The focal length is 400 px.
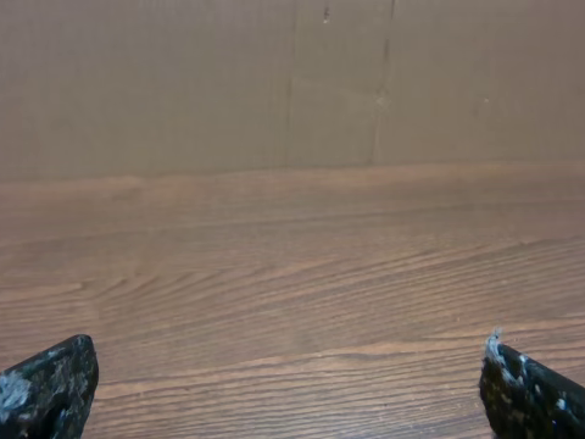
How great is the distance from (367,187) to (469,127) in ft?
0.804

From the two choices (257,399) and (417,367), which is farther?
(417,367)

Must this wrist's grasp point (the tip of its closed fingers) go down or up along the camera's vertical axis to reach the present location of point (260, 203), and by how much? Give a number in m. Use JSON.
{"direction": "up", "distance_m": 0.056}

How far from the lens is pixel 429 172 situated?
0.657m

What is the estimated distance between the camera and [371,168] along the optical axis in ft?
2.169

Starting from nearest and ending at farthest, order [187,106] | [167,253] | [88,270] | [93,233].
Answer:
[88,270], [167,253], [93,233], [187,106]

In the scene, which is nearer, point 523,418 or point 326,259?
point 523,418

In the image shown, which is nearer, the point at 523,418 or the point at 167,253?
the point at 523,418

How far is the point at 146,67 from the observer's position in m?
0.535

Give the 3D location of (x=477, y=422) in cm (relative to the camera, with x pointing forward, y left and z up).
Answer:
(26.7, -12.6, -13.9)

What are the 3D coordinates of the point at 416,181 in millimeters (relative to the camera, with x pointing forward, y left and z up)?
(623, -195, 61)

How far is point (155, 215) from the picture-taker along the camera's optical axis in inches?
19.45

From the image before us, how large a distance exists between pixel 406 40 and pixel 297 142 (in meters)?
0.222

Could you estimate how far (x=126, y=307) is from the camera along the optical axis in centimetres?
34.9

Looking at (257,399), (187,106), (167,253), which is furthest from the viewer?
(187,106)

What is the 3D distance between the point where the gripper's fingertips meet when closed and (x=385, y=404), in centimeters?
21.6

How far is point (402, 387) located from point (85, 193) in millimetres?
465

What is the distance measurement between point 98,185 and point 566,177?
2.461 feet

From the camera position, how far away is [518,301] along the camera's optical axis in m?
0.379

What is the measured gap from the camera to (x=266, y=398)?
0.909 ft

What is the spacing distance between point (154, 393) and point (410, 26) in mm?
581

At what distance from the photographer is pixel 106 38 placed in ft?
1.668

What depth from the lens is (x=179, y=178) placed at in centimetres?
59.3

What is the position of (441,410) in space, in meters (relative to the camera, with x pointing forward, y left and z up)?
(0.274, -0.104, -0.133)

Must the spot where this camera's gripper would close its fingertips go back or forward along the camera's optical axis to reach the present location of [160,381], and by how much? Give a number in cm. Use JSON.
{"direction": "forward", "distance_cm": 19.0}

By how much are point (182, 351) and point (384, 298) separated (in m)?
0.188

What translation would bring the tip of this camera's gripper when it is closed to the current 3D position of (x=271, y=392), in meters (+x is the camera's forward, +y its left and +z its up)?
(0.186, 0.015, -0.089)
